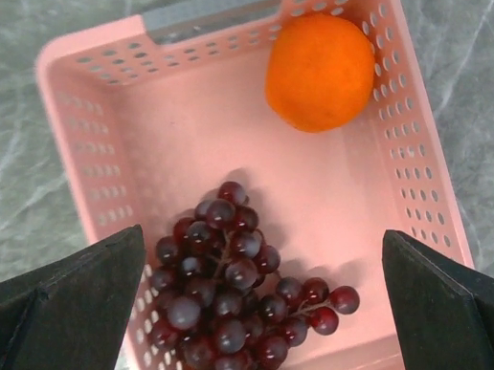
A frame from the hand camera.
Would turning the camera to the right make the pink basket at (166,125) drift toward the edge of the frame?

yes

Would tapping the pink basket at (166,125) from the left move it closer to the middle of the image?

yes

